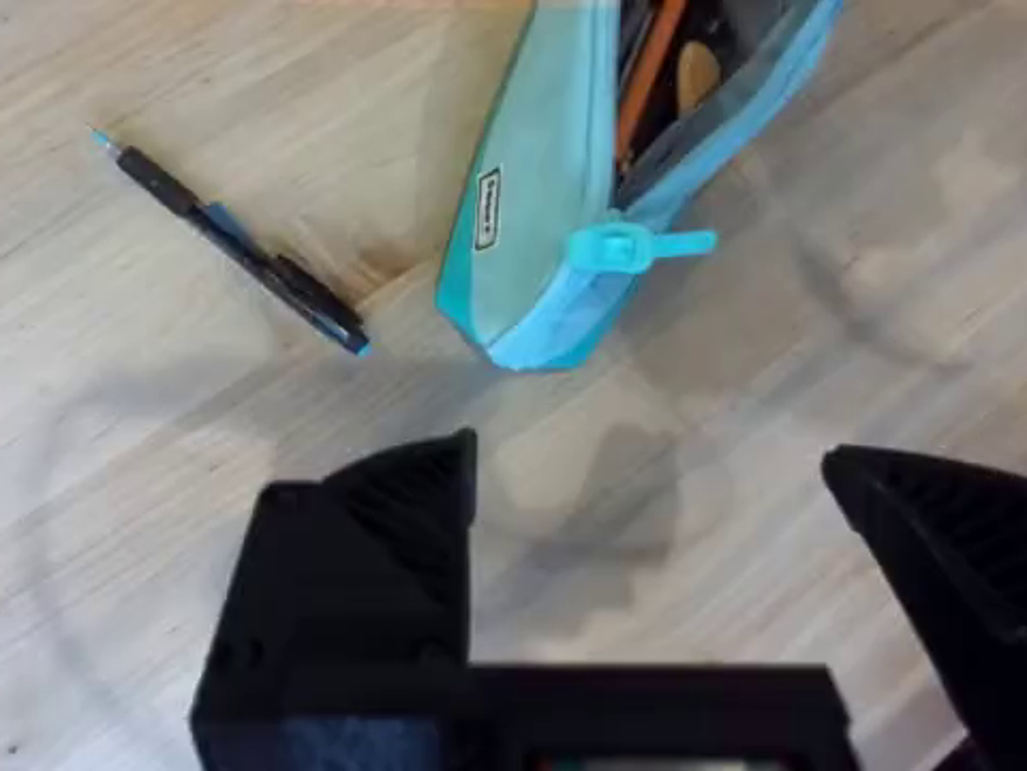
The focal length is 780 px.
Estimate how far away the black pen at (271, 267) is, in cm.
32.8
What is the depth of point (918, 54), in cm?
42.6
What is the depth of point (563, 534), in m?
0.37
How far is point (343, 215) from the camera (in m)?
0.35
